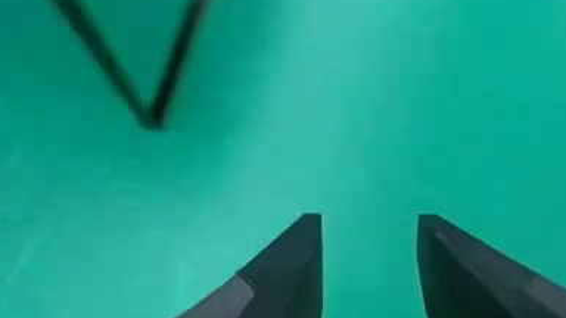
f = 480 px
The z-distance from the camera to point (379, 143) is 28 centimetres.
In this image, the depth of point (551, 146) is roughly 28 centimetres.
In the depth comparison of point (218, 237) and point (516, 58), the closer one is point (218, 237).
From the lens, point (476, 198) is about 27 centimetres away.
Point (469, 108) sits 29 centimetres from the camera.
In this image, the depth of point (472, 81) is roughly 29 centimetres.
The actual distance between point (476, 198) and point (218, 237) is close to 15 centimetres.
